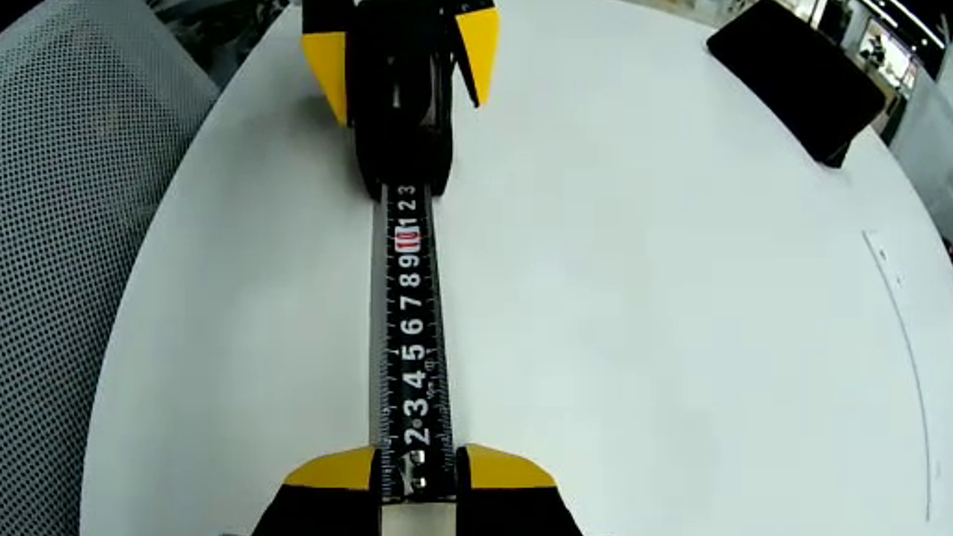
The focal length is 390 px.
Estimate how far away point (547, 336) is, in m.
0.150
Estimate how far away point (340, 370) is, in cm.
14.4
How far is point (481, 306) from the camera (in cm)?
15.8
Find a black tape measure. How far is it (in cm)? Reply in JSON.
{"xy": [418, 451], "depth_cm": 11.4}
